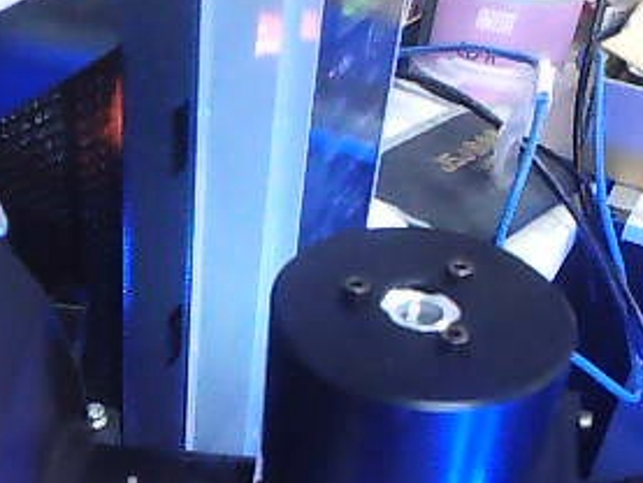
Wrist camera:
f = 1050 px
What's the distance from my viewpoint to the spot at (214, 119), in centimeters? 29 centimeters.
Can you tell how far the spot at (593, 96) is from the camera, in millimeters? 697 millimeters.
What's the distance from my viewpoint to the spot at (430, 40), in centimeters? 79 centimeters.
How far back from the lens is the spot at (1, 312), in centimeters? 21 centimeters.
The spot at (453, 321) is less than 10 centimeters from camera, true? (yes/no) No.
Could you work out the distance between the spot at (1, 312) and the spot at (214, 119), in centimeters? 10 centimeters.
